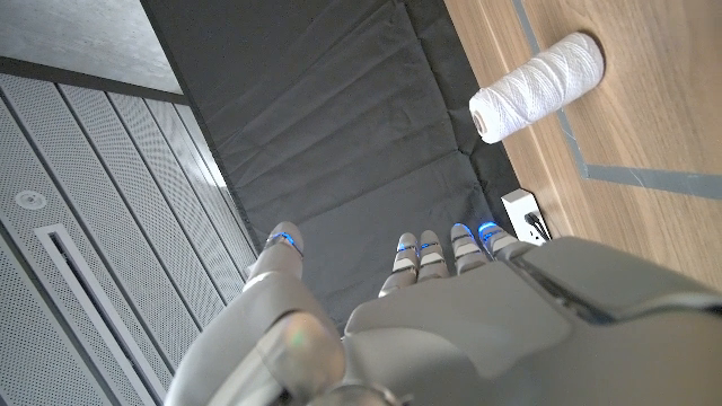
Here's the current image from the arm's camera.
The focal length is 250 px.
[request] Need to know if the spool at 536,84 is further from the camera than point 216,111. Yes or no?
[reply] No.
